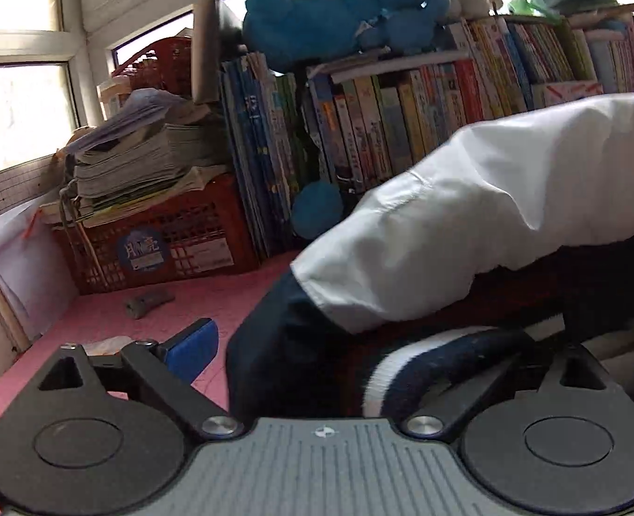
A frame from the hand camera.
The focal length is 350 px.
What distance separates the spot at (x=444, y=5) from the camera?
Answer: 369 millimetres
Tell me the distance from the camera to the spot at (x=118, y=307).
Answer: 460 millimetres
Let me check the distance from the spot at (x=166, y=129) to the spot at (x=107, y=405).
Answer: 393 millimetres
